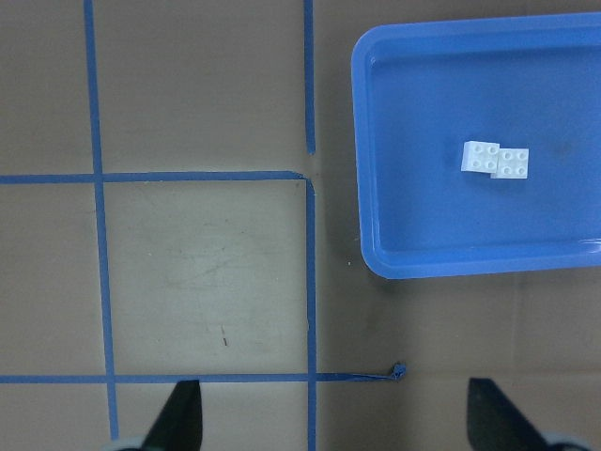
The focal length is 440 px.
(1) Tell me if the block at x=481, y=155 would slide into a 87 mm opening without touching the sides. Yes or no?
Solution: Yes.
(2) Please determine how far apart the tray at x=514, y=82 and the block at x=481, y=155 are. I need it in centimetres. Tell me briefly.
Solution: Measured in 3D, the distance from the tray at x=514, y=82 to the block at x=481, y=155 is 9.3 cm.
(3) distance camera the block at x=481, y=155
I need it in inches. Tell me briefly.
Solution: In this image, the depth of the block at x=481, y=155 is roughly 18.6 in.
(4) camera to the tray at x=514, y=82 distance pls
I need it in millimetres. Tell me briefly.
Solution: From the lens, the tray at x=514, y=82 is about 481 mm away.
